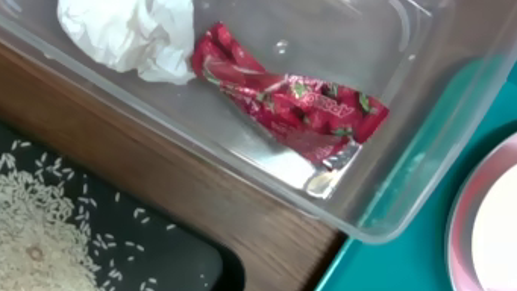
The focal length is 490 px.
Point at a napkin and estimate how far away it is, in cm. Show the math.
Pixel: (120, 3)
Edge pixels: (58, 6), (193, 2)
Size in the image = sqrt((193 - 58)**2 + (6 - 2)**2) = 135 px
Actual size ~ 8.5 cm
Distance from the camera = focal length * actual size / size in the image = 490 * 8.5 / 135 = 30.9 cm
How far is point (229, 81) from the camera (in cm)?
32.0
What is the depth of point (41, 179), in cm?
34.7
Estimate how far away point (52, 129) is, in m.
0.348
